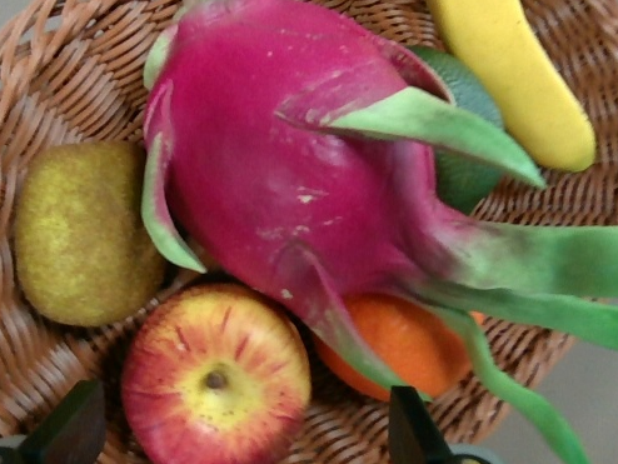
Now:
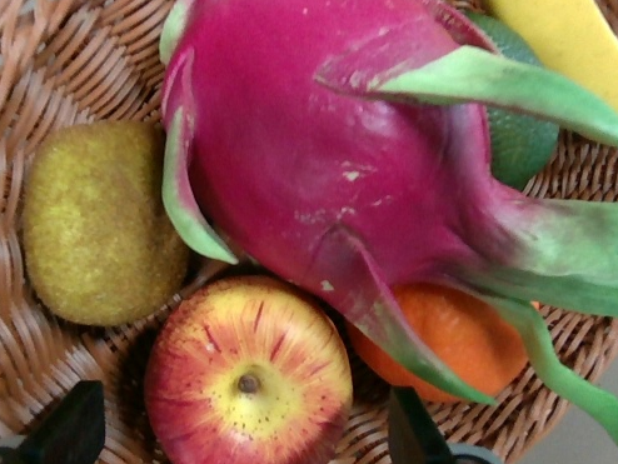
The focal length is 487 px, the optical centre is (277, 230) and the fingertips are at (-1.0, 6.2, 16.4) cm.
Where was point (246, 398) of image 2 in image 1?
[212, 393]
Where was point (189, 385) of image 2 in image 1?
[161, 380]
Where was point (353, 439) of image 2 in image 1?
[315, 435]
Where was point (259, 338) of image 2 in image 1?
[225, 339]
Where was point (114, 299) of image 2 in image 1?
[96, 302]
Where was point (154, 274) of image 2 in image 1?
[133, 280]
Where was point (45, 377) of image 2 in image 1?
[31, 372]
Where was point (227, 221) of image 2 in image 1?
[198, 235]
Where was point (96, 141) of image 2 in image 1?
[84, 161]
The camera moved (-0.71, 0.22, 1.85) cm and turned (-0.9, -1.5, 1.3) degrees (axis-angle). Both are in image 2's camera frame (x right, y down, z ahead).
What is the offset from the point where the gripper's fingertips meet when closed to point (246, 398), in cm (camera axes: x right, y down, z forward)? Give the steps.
In image 1: (212, 393)
Lens distortion: small
Without the rotation = (212, 393) rotated by (0.9, 1.5, -1.3) degrees = (229, 385)
Disparity in x = 229 - 246 = -17 px
Pixels from centre = 229 - 277 = -48 px
Depth = (focal length · move right - pixels from centre · move ahead) / disparity = (487 · (-0.71) - (-48) · 1.85) / (-17) = (-345.77 - (-88.8)) / (-17) = -256.97 / (-17) = 15.1 cm
Right of the camera = (x - centre x) · depth / focal length = (246 - 277) · 15.1 / 487 = -1.0 cm
Down from the camera = (y - centre y) · depth / focal length = (398 - 230) · 15.1 / 487 = 5.2 cm
From the fingertips = (right, down, depth) - fingertips = (-1.0, 5.2, 15.1) - (-1.0, 6.2, 16.4) = (0.0, -1.0, -1.3) cm
Would the fingertips close on that exact spot? maybe
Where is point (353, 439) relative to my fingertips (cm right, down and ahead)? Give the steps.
In image 1: (315, 435)
Lens distortion: small
Without the rotation = (315, 435) rotated by (0.9, 1.5, -1.3) degrees = (332, 426)
Disparity in x = 332 - 353 = -21 px
Pixels from centre = 332 - 277 = 55 px
Depth = (focal length · move right - pixels from centre · move ahead) / disparity = (487 · (-0.71) - 55 · 1.85) / (-21) = (-345.77 - 101.75) / (-21) = -447.52 / (-21) = 21.3 cm
Right of the camera = (x - centre x) · depth / focal length = (353 - 277) · 21.3 / 487 = 3.3 cm
Down from the camera = (y - centre y) · depth / focal length = (439 - 230) · 21.3 / 487 = 9.1 cm
From the fingertips = (right, down, depth) - fingertips = (3.3, 9.1, 21.3) - (-1.0, 6.2, 16.4) = (4.3, 2.9, 4.9) cm
Would the fingertips close on that exact spot? no
